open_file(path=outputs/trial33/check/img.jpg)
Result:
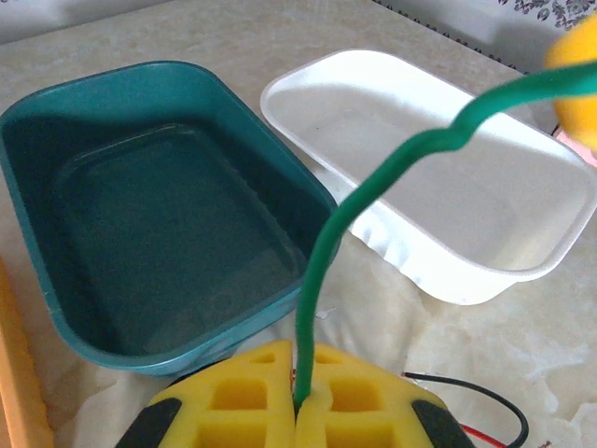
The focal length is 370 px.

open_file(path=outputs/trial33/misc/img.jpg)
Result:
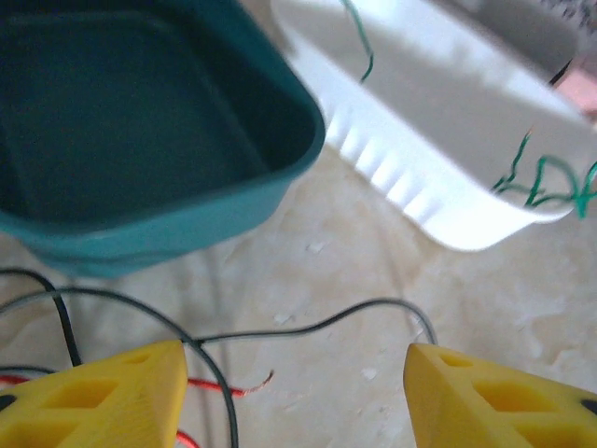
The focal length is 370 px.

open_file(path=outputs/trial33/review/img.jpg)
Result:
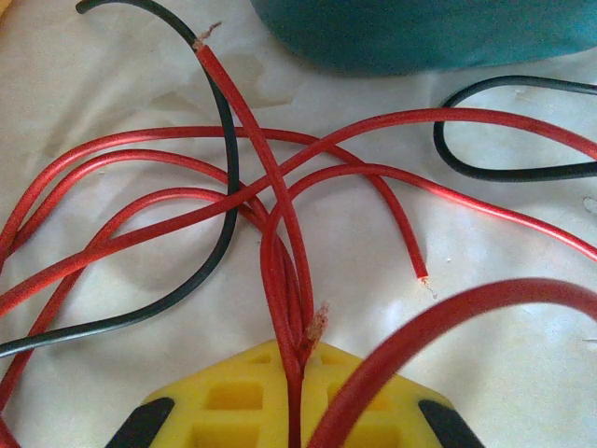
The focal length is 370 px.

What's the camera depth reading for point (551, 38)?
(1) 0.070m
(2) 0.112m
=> (2)
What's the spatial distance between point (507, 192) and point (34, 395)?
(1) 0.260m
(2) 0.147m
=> (2)
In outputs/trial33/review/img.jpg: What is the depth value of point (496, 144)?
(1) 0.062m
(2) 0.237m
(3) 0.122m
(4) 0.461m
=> (3)
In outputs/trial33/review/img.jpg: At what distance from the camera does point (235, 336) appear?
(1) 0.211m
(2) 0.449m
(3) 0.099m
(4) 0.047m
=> (3)
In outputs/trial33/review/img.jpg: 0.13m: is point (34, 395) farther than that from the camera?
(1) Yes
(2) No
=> (2)
